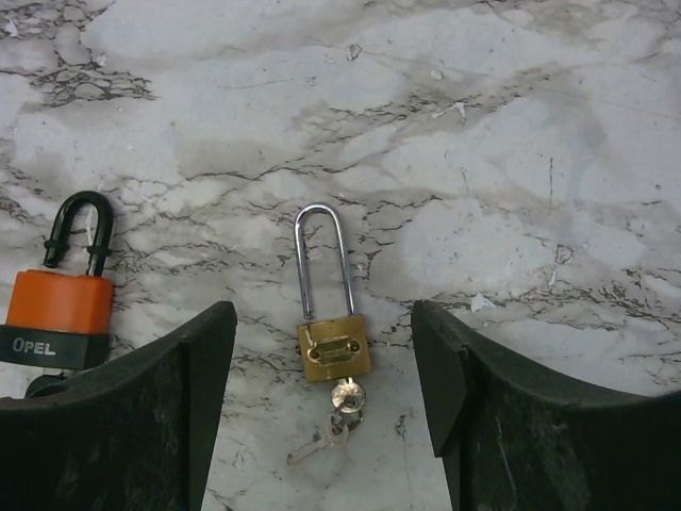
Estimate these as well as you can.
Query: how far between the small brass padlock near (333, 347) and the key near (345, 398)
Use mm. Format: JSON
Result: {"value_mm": 25}
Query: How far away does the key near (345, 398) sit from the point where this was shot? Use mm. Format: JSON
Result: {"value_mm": 188}
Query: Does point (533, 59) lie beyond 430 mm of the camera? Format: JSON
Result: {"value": false}
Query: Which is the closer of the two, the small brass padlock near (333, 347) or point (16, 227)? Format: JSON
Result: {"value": "small brass padlock near (333, 347)"}
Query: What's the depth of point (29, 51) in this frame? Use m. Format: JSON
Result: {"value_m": 0.220}
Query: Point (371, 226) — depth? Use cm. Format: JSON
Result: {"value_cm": 19.6}
